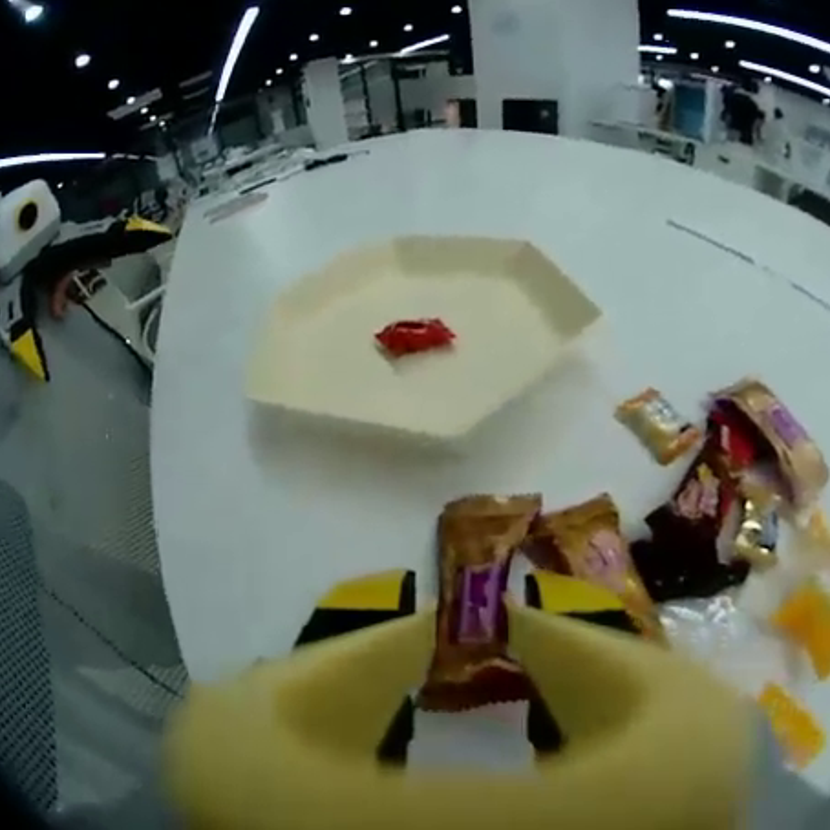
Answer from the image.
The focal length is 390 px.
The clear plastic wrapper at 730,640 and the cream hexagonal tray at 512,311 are 9.0 in apart.
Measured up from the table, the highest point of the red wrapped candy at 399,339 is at 0.8 in.
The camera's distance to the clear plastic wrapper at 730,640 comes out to 4.0 in.
